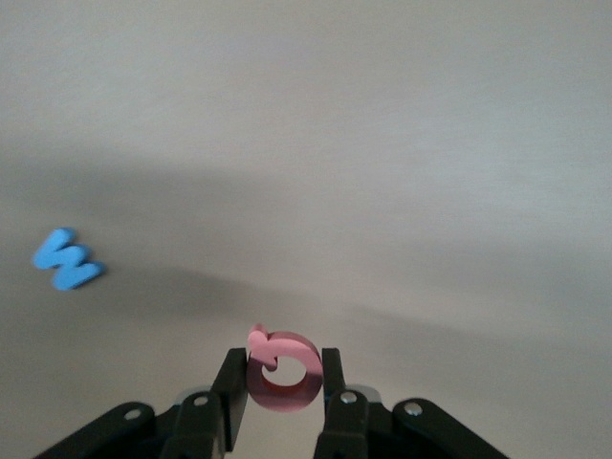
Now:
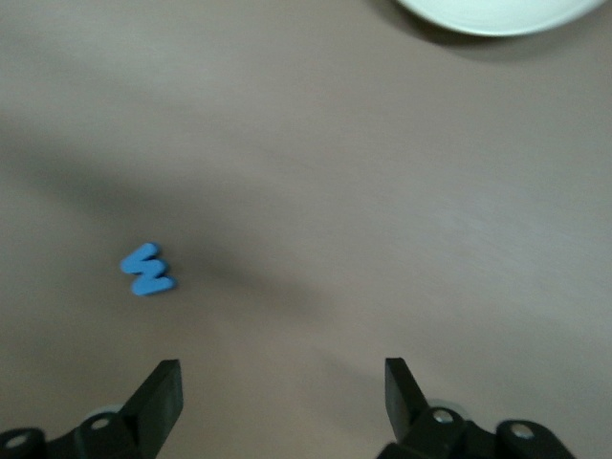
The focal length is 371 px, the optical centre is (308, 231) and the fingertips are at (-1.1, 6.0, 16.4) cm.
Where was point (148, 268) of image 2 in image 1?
[67, 258]
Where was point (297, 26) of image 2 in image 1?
out of view
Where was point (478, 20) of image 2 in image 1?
out of view
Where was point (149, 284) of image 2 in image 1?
[72, 275]
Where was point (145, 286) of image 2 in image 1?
[69, 278]
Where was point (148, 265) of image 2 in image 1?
[65, 254]
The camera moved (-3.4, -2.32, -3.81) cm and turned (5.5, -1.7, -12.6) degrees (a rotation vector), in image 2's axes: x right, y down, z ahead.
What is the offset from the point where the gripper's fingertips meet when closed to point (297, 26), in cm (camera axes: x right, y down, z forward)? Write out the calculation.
Same point in image 1: out of view, so can't triangulate
Depth by eye ~ 28.0 cm
Right of the camera = (x - centre x) * depth / focal length = (297 - 308) * 28.0 / 371 = -0.8 cm
Down from the camera = (y - centre y) * depth / focal length = (26 - 231) * 28.0 / 371 = -15.5 cm
From the fingertips = (right, down, depth) - fingertips = (-0.8, -15.5, 28.0) - (-1.1, 6.0, 16.4) = (0.3, -21.5, 11.6) cm
Between the fingers? no
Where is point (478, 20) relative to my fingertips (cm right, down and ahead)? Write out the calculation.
Same point in image 1: out of view, so can't triangulate
Depth by eye ~ 25.9 cm
Right of the camera ~ 12.1 cm
Down from the camera ~ -14.9 cm
From the fingertips = (right, down, depth) - fingertips = (12.1, -14.9, 25.9) - (-1.1, 6.0, 16.4) = (13.2, -20.9, 9.5) cm
Between the fingers? no
